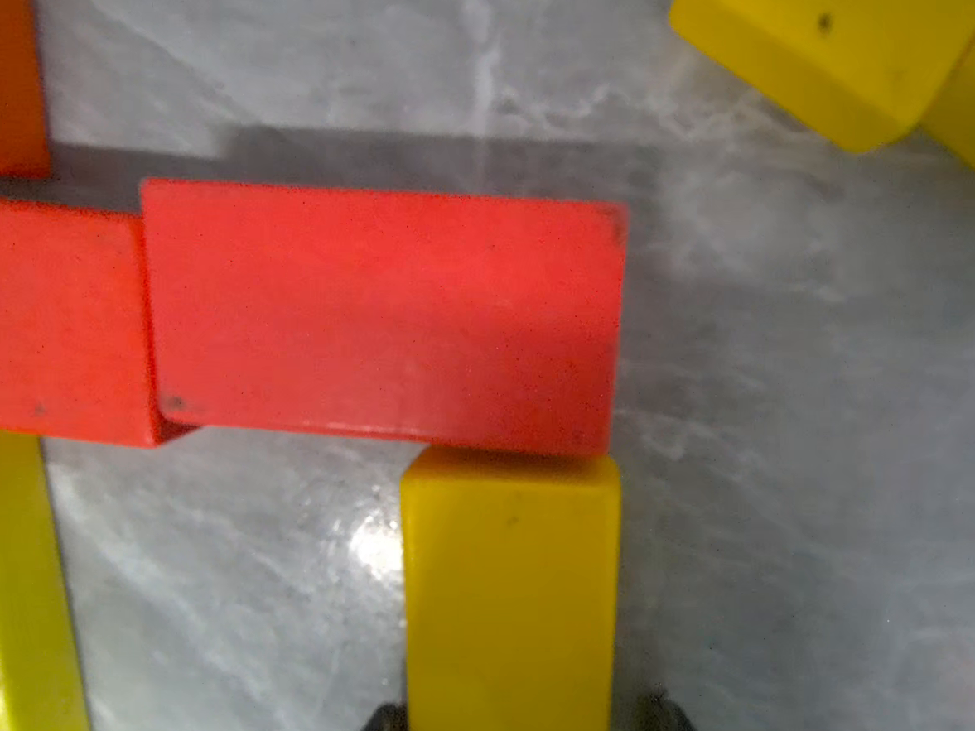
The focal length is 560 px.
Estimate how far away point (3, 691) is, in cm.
9.0
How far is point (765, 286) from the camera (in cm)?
7.9
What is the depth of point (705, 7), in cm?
6.3
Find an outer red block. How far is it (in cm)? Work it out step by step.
Location: (372, 315)
Opposite edges: (152, 302), (617, 331)
Apparent span = sqrt((617 - 152)**2 + (331 - 302)**2) = 466 px
True span ~ 5.9 cm
Distance = focal length * true span / apparent span = 560 * 5.9 / 466 = 7.1 cm
